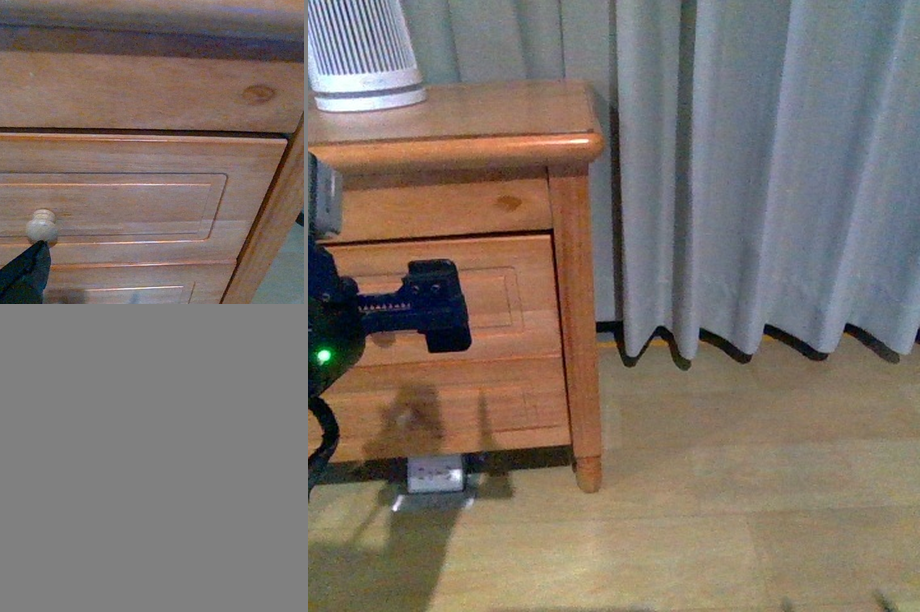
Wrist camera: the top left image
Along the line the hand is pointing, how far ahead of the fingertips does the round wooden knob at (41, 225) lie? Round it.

13 centimeters ahead.

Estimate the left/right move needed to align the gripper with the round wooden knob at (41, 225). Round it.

Close to 9 centimeters left.

